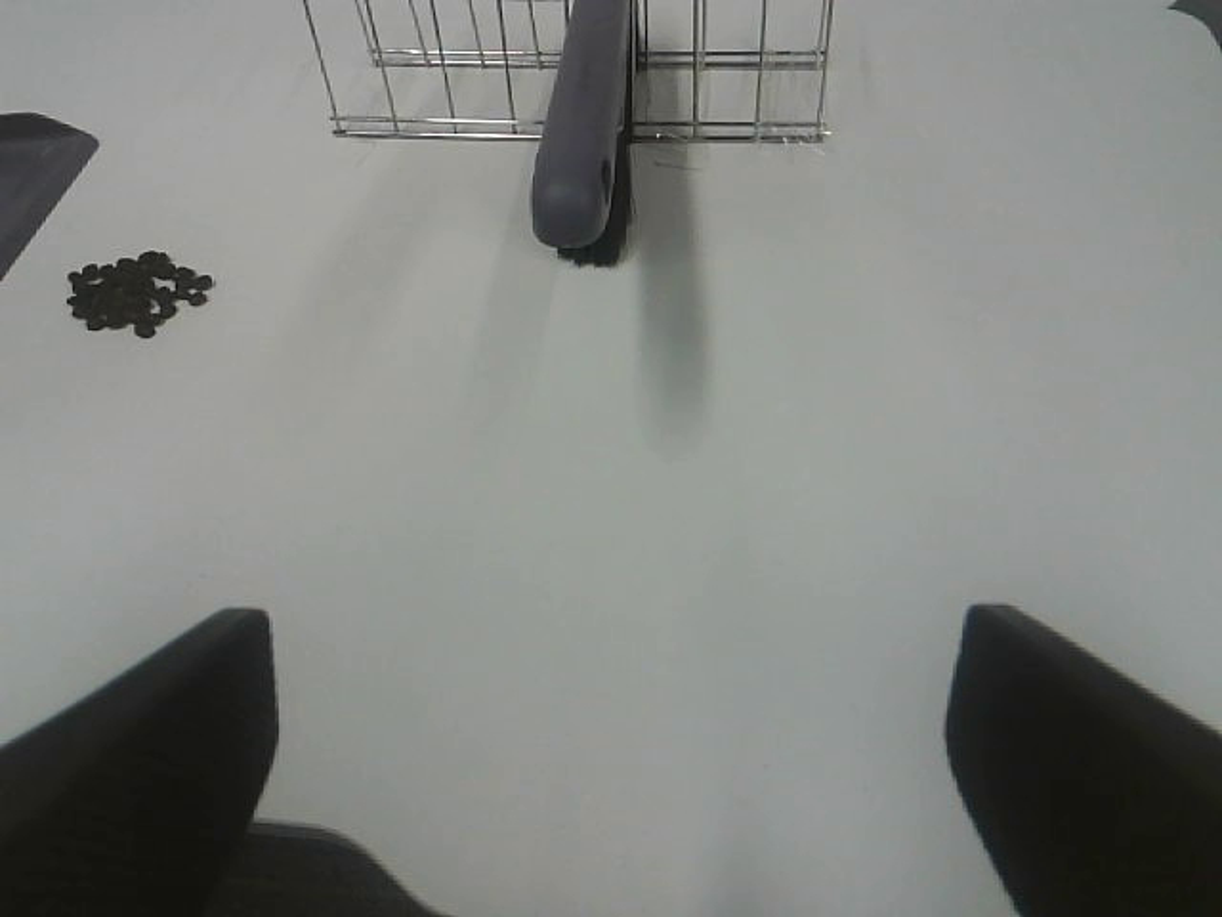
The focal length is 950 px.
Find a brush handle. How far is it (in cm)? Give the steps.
Pixel: (575, 163)
Edge pixels: (548, 114), (618, 129)
Apparent span = sqrt((618 - 548)^2 + (129 - 114)^2) = 72 px
True span ≈ 2.7 cm
Depth = focal length * true span / apparent span = 950 * 2.7 / 72 = 35.6 cm
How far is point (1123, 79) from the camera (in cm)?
59.2
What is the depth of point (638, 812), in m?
0.333
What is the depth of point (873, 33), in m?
0.638
